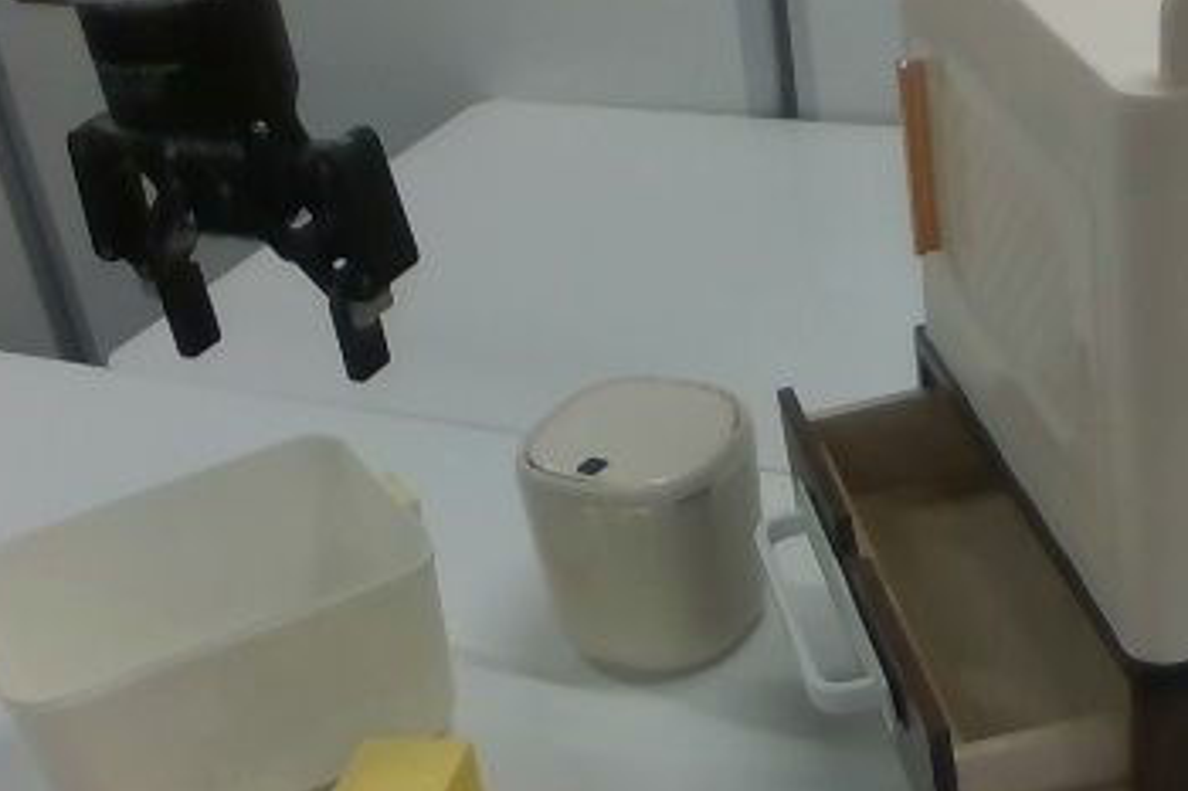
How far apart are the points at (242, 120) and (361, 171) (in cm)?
4.8
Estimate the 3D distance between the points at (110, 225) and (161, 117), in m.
0.098
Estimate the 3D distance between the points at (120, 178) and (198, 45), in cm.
10.9
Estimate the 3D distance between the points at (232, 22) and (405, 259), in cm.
11.1
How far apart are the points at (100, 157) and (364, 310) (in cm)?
12.9
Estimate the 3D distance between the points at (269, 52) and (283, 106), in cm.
2.1
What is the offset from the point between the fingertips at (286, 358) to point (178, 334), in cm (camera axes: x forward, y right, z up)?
0.6, -4.8, 1.1
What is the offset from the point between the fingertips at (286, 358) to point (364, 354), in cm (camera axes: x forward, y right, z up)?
-3.5, 3.9, -0.2
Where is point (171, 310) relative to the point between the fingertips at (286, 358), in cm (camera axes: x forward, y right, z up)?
0.0, -4.9, 2.0
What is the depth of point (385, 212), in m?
0.810
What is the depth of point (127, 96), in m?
0.782
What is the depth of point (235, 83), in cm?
78.0
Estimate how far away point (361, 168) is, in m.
0.797
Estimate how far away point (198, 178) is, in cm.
82.5
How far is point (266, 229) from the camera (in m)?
0.815
